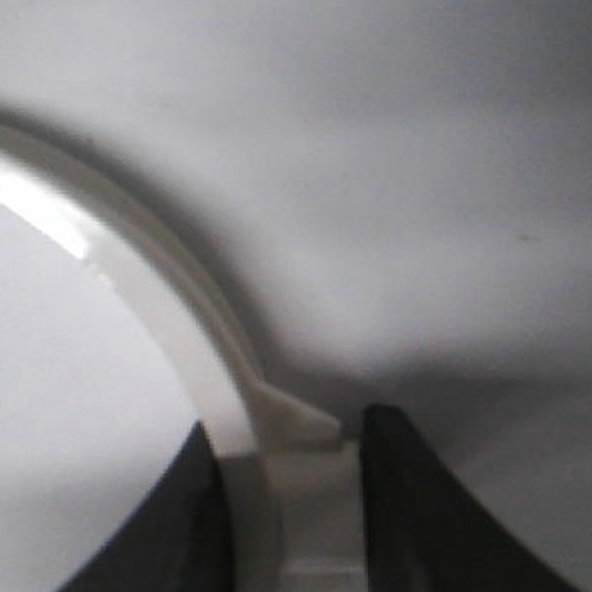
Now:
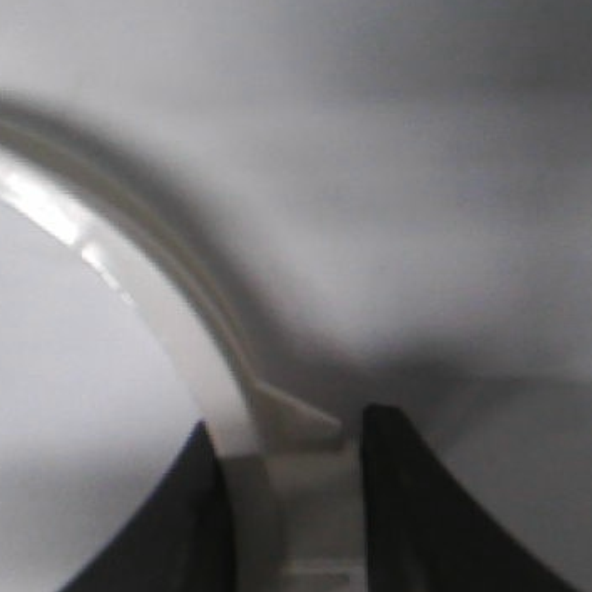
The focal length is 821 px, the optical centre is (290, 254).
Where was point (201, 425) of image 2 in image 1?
moved
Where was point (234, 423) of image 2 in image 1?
moved
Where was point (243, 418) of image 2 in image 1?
moved
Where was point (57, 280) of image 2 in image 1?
out of view
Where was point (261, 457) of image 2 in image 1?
on the gripper
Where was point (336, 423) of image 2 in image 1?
on the gripper
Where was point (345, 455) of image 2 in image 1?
on the gripper
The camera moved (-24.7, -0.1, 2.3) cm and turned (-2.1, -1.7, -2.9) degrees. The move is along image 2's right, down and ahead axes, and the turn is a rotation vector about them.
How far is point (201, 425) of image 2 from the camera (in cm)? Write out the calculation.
In image 1: it moved, so can't triangulate
Depth ≈ 10.7 cm
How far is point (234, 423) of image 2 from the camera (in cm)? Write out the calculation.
In image 1: it moved, so can't triangulate
Depth ≈ 10.4 cm
